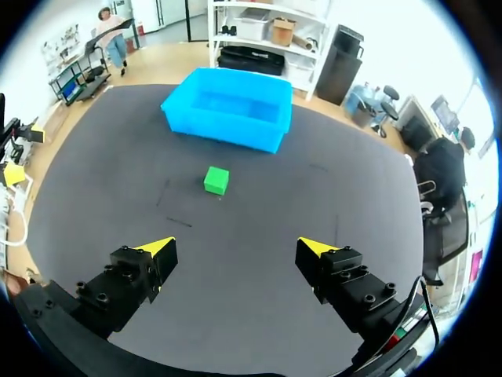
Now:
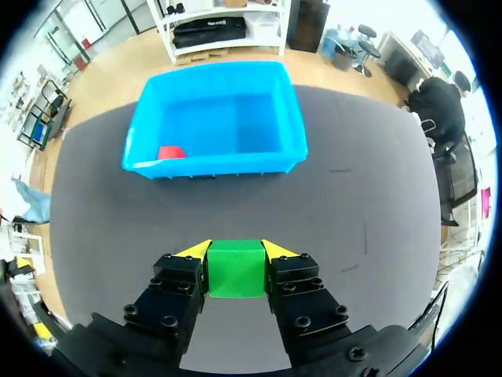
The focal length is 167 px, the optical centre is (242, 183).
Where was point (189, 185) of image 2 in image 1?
[198, 143]
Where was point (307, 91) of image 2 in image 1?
[309, 112]
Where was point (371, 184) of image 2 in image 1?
[347, 188]
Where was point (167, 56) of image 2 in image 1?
hidden
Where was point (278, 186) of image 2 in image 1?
[265, 162]
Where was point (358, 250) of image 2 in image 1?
[327, 238]
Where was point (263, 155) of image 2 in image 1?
[257, 123]
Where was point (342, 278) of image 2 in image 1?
hidden
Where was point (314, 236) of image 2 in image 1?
[286, 208]
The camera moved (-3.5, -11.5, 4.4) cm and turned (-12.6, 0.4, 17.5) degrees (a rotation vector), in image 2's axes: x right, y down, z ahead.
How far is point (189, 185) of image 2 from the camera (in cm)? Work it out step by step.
Same point in image 1: (198, 143)
Lens distortion: small
Corrected for the turn = (198, 143) rotated by (12.6, -0.4, -17.5) degrees = (177, 119)
Parallax in y = 119 - 185 = -66 px
Pixels from centre = 119 - 183 = -64 px
Depth = (focal length * move down - pixels from centre * move ahead) / parallax = (167 * (-11.5) - (-64) * 4.4) / (-66) = (-1920.5 - (-281.6)) / (-66) = -1638.9 / (-66) = 24.8 cm
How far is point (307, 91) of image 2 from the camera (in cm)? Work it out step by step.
Same point in image 1: (309, 112)
Lens distortion: too large to triangulate
Estimated depth: about 27.5 cm
